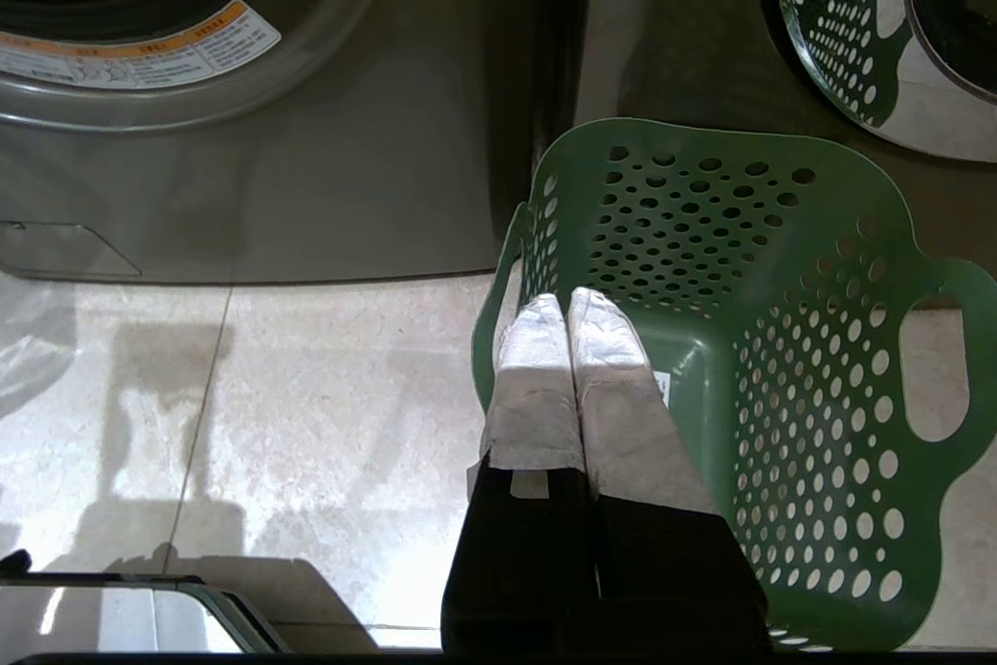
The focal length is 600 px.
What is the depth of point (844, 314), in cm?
50.2
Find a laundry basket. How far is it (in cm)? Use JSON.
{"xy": [810, 369], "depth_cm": 54.0}
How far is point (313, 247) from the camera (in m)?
0.667
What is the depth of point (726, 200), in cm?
53.7
